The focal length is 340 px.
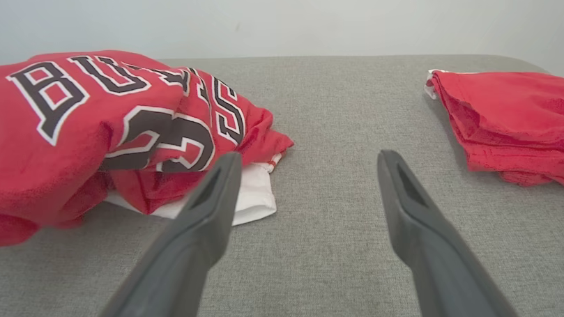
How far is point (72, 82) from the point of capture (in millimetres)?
180

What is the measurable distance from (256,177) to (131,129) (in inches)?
3.84

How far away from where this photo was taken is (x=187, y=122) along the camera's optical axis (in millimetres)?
213

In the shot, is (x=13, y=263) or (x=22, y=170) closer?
(x=22, y=170)

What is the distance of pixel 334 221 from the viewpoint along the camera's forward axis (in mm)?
226

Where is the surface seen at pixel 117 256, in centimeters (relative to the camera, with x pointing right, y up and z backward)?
(-10.0, -6.0, -22.1)

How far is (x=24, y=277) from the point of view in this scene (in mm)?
216

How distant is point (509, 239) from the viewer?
8.02 inches

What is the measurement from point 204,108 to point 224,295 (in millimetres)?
115

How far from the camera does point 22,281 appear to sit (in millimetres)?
215

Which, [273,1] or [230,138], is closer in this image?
[230,138]

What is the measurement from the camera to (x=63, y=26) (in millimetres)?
660

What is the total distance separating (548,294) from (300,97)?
0.871 feet

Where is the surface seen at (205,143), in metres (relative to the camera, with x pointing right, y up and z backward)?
(-0.047, 0.010, -0.219)

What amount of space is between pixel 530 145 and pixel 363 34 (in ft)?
1.484

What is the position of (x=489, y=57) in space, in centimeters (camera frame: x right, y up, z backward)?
(30.7, 15.1, -47.0)

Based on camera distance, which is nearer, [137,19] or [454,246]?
[454,246]

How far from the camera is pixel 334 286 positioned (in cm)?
19.4

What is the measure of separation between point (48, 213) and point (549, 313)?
265mm

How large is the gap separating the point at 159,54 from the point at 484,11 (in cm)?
60.8

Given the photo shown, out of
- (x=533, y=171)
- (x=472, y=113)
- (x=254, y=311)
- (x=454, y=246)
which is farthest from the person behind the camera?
(x=472, y=113)

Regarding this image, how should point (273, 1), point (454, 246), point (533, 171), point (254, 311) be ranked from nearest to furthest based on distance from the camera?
point (454, 246) → point (254, 311) → point (533, 171) → point (273, 1)

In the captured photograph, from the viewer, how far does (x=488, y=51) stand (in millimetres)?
608
